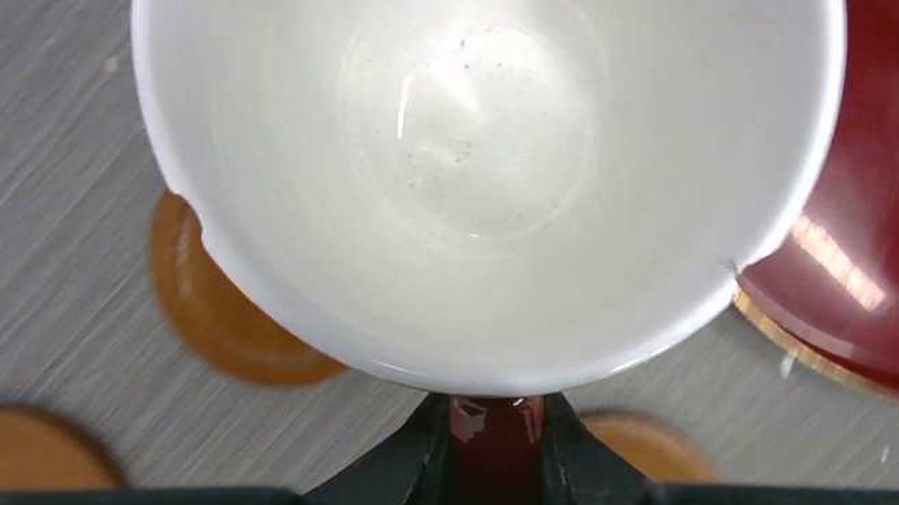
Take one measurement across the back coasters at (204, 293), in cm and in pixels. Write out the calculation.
Physical span ~ 8.8 cm
Edges: (150, 237), (294, 386)
Span in pixels = sqrt((294 - 150)**2 + (386 - 237)**2) = 207 px
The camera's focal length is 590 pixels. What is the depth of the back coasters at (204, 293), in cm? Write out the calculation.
Depth = focal length * physical span / span in pixels = 590 * 8.8 / 207 = 25.1 cm
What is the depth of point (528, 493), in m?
0.110
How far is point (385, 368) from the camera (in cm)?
10.3
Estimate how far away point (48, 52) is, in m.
0.251
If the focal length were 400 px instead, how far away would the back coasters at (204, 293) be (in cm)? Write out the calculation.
Depth = focal length * physical span / span in pixels = 400 * 8.8 / 207 = 17.0 cm
